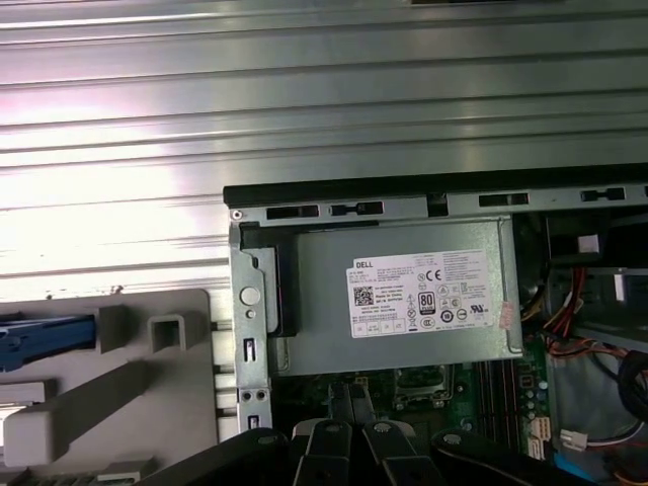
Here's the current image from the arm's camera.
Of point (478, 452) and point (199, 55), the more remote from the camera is point (199, 55).
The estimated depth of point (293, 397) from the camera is 13.7 inches.
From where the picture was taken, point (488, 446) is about 3.9 inches away.
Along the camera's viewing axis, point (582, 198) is 8.4 inches out.
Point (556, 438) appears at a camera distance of 14.1 inches.
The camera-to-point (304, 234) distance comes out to 8.5 inches.
